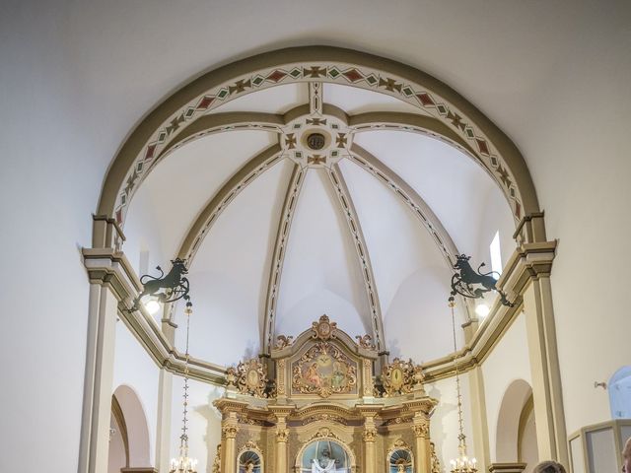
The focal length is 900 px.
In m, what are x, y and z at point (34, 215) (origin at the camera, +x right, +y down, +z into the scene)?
(-2.70, -0.20, 8.63)

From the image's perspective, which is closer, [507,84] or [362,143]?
[507,84]

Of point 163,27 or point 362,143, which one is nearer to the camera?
point 163,27

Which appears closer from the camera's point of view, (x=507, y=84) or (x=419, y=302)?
(x=507, y=84)

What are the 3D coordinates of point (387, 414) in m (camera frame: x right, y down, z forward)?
(1.43, 3.50, 17.70)

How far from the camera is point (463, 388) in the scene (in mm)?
16844

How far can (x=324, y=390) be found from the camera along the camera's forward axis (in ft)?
59.5

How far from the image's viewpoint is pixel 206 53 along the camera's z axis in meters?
11.2

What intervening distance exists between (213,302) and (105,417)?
7298 millimetres

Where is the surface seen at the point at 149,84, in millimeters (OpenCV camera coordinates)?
(-2047, -1877, 11086)

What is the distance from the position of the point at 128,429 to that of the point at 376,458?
16.4 feet

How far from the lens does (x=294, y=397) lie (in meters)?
18.1

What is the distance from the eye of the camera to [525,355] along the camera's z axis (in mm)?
12906

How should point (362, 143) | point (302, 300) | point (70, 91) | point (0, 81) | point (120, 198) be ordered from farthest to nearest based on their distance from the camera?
1. point (302, 300)
2. point (362, 143)
3. point (120, 198)
4. point (70, 91)
5. point (0, 81)

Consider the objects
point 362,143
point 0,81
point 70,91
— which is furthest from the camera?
point 362,143

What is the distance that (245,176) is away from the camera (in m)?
16.0

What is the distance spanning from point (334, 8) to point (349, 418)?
375 inches

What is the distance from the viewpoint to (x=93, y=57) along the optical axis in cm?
968

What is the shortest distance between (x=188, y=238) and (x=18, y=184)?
8.44m

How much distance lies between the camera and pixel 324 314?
60.7 ft

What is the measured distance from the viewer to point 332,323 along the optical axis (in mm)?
18234

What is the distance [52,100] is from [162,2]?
1.65m

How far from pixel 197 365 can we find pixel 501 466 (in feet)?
19.3
